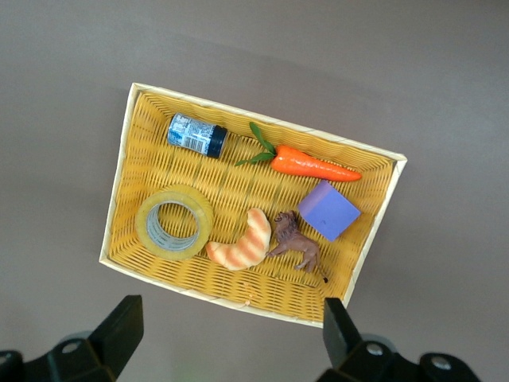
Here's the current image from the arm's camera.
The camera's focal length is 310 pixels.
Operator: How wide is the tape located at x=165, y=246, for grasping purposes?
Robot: 11.8 centimeters
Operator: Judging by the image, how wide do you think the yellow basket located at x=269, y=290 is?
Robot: 38.0 centimeters
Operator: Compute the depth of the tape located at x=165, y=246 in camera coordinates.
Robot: 48.0 centimeters
